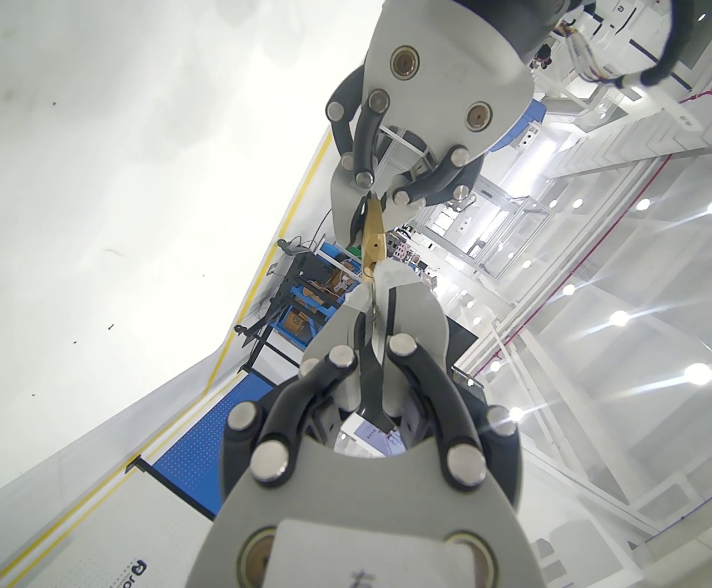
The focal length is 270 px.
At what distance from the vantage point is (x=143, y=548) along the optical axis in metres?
1.733

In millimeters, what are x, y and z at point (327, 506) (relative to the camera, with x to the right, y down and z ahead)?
(-8, 50, 57)

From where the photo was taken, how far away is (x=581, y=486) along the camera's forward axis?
2.539 meters

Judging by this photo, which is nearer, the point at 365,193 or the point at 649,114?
the point at 365,193

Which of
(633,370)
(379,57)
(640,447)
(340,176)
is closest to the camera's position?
(379,57)

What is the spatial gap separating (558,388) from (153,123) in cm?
432.1

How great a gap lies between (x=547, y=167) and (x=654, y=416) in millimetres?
4934

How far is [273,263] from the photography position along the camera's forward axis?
2.264m

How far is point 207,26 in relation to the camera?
20.1 centimetres

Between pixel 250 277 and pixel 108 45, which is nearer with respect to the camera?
pixel 108 45

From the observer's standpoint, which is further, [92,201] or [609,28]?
[609,28]

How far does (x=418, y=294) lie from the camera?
10.7 centimetres

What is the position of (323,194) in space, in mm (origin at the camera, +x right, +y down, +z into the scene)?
(-343, -794, 2382)

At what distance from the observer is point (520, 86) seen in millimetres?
102

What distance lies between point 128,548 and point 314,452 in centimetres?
304.1

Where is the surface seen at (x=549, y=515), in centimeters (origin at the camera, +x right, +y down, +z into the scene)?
(200.8, 249.9, 269.1)

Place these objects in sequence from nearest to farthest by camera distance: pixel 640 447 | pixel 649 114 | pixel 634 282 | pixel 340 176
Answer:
pixel 340 176
pixel 640 447
pixel 634 282
pixel 649 114

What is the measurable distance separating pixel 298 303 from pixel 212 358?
0.976 metres

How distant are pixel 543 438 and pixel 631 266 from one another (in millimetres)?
2431

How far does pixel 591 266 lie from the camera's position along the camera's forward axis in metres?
3.781

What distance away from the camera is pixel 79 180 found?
0.627 ft

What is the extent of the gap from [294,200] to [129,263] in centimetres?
180.4

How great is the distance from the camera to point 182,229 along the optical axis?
0.321m
